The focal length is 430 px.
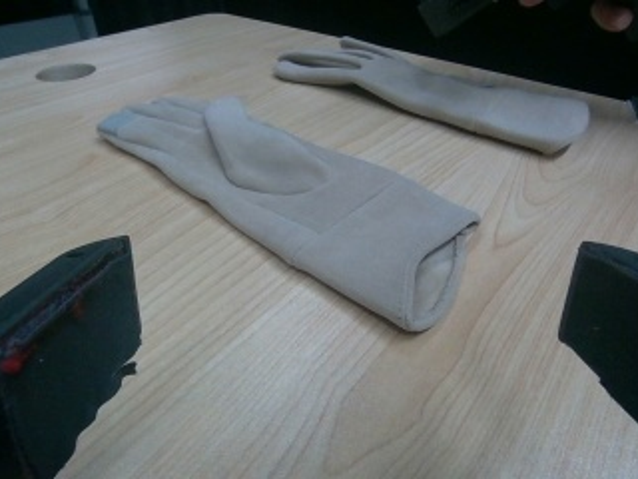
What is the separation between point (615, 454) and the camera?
0.13 meters

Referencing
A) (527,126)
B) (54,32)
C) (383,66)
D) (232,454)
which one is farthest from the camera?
(54,32)

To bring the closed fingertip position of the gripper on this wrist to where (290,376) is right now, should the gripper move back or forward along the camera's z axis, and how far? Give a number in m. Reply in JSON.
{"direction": "forward", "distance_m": 0.034}

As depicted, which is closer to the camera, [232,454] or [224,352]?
[232,454]

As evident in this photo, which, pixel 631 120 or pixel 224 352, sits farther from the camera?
pixel 631 120

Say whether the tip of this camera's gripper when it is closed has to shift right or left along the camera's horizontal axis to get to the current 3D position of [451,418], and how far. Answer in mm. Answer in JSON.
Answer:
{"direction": "right", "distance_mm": 35}

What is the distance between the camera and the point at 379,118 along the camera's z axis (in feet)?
1.02

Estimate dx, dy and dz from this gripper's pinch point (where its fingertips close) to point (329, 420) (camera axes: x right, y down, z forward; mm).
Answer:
(-4, 49, 22)

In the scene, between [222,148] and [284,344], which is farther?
[222,148]

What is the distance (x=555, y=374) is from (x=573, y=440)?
0.91 inches

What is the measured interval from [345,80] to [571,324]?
0.30 metres

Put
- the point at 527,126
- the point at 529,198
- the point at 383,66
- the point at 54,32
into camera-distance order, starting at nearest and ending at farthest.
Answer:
the point at 529,198, the point at 527,126, the point at 383,66, the point at 54,32

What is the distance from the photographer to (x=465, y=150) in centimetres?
27.5

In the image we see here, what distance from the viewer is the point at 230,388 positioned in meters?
0.14

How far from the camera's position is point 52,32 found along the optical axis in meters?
1.40

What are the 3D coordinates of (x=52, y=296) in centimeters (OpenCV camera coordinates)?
(-4.2, 0.9, 6.6)

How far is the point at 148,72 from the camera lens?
1.255ft

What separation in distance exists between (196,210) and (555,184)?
19.8 cm

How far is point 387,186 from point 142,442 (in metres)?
0.17

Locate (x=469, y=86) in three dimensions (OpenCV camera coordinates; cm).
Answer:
(11.6, -11.8, 33.7)

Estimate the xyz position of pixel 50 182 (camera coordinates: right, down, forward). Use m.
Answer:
(-0.152, -0.032, 0.240)

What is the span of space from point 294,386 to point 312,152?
0.15 m

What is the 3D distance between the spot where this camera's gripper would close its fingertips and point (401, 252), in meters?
0.09

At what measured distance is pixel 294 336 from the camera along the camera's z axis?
0.527 feet

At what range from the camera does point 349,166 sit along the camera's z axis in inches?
9.99

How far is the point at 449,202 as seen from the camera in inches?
8.91

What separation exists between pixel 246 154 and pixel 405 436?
16.9 centimetres
